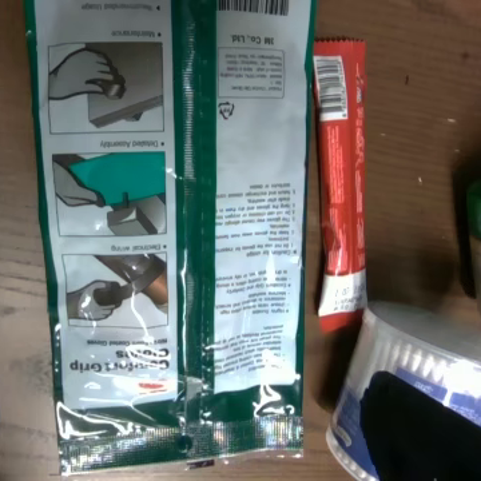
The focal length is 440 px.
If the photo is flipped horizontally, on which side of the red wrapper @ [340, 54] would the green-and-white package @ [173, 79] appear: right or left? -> right
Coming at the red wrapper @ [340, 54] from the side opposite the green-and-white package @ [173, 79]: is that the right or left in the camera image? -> right
